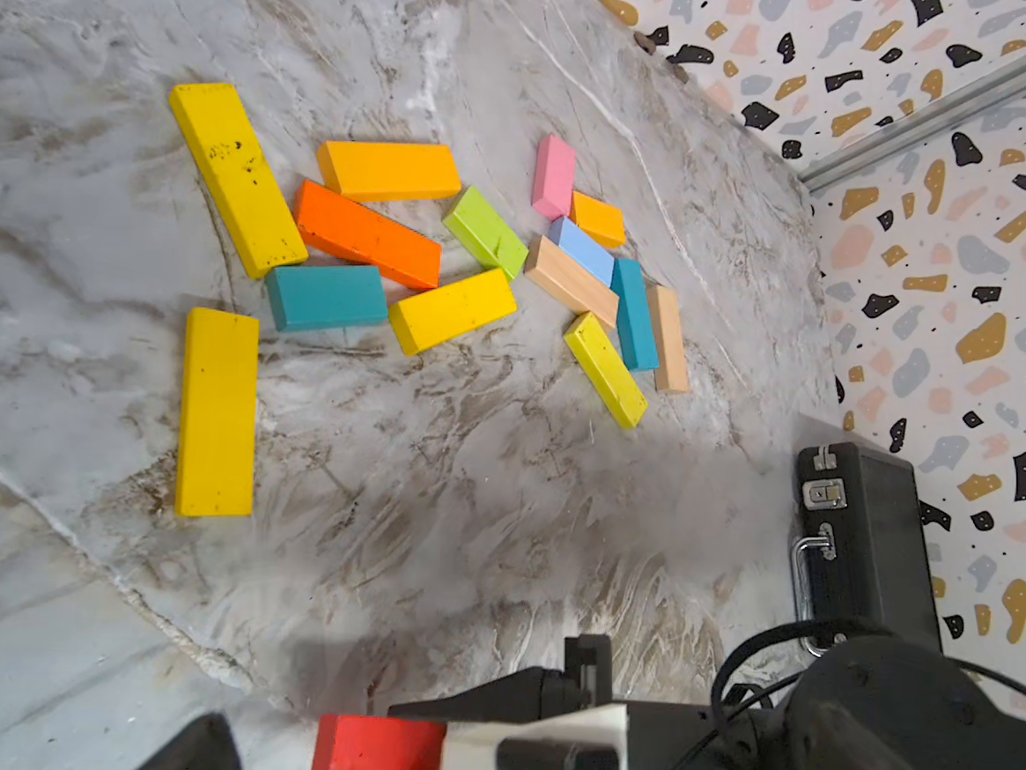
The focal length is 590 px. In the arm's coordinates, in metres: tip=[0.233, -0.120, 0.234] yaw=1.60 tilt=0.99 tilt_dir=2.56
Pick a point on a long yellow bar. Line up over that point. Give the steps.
Long yellow bar: pixel (594, 351)
Going straight down, the gripper lands at: (177, 649)
Offset right in the image ≈ 0.253 m
Offset up in the image ≈ 0.185 m
Image right, in the arm's axes = (cos(yaw), sin(yaw)) = (cos(1.60), sin(1.60)) = (-0.029, 1.000)
Image up, in the arm's axes = (-sin(yaw), cos(yaw)) = (-1.000, -0.029)
Move = offset right × image right + offset up × image up = 0.253 × (-0.029, 1.000) + 0.185 × (-1.000, -0.029) = (-0.192, 0.248) m
New position = tip + move = (0.233, -0.120) + (-0.192, 0.248) = (0.041, 0.128) m
Distance to move = √((-0.192)² + 0.248²) = 0.314 m
Lined up to begin with (within 0.02 m)? 0.314 ≥ 0.02, so no
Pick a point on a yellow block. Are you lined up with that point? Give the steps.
Yellow block: pixel (207, 106)
Going straight down, the gripper lands at: (177, 649)
Offset right in the image ≈ -0.026 m (measured parallel to the ground, though from here the point appears right of the landing spot)
Offset up in the image ≈ 0.239 m
Image right, in the arm's axes = (cos(yaw), sin(yaw)) = (cos(1.60), sin(1.60)) = (-0.029, 1.000)
Image up, in the arm's axes = (-sin(yaw), cos(yaw)) = (-1.000, -0.029)
Move = offset right × image right + offset up × image up = -0.026 × (-0.029, 1.000) + 0.239 × (-1.000, -0.029) = (-0.238, -0.033) m
New position = tip + move = (0.233, -0.120) + (-0.238, -0.033) = (-0.005, -0.153) m
Distance to move = √((-0.238)² + (-0.033)²) = 0.240 m
Lined up (within 0.02 m)? 0.240 ≥ 0.02, so no
